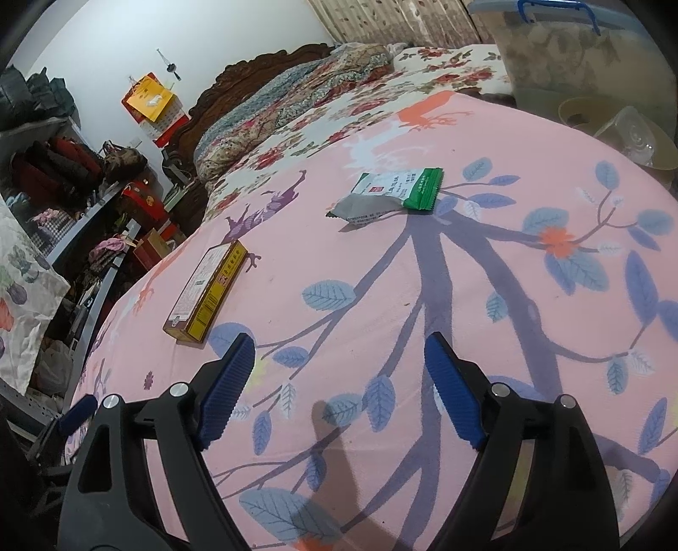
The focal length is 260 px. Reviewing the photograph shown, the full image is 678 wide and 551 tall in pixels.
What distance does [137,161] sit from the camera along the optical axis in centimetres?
150.5

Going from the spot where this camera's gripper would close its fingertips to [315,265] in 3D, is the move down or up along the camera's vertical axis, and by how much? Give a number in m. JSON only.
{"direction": "up", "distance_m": 0.042}

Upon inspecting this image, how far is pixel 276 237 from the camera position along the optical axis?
284 mm

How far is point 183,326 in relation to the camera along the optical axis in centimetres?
21.2

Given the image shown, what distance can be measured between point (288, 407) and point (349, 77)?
1.528 meters

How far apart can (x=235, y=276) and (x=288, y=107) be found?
4.306ft

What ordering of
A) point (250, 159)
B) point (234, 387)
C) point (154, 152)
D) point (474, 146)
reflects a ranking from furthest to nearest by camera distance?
point (154, 152), point (250, 159), point (474, 146), point (234, 387)

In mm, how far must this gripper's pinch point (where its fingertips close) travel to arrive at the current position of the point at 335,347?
29

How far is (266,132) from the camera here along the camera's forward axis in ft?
3.917

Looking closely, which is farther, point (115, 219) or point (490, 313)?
point (115, 219)

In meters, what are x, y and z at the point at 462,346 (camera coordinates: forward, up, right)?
(0.120, -0.038, 0.064)

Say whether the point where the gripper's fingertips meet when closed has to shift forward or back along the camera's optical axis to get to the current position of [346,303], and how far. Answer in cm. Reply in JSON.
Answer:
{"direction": "forward", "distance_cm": 4.6}

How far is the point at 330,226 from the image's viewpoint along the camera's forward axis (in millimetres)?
244

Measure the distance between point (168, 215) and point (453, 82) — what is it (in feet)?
6.538

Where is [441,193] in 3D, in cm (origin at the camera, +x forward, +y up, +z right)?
(20.2, 6.8, 8.8)

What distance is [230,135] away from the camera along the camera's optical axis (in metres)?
1.319

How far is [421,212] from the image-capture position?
19.7 centimetres

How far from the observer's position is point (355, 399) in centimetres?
12.9

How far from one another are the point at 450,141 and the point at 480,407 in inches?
11.25

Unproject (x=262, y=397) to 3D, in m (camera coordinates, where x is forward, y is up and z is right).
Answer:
(0.156, -0.083, -0.051)

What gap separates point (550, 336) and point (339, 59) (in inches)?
70.20

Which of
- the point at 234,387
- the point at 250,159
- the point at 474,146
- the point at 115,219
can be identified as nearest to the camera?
the point at 234,387

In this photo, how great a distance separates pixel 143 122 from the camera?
1.487 metres

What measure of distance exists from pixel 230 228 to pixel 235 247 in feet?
0.435

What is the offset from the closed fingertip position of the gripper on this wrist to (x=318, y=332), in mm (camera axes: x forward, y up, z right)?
(41, -3, -14)

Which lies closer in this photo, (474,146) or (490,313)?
(490,313)
